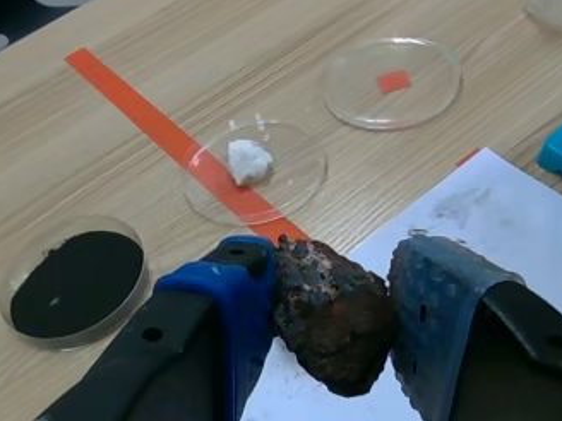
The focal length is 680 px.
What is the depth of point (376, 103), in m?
0.44
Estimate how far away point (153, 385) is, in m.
0.09
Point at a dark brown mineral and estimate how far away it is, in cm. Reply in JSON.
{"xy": [333, 308], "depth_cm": 13.1}
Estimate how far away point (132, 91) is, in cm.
50.6
